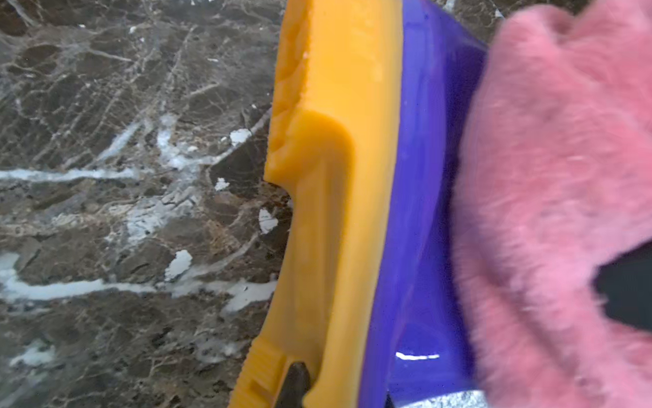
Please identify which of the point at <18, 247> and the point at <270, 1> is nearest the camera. The point at <18, 247>.
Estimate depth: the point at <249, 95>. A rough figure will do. 161 millimetres.
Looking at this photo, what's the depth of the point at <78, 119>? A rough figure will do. 142 millimetres.
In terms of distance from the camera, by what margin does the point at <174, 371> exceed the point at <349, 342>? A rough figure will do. 65 millimetres.
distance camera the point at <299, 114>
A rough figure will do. 82 millimetres.
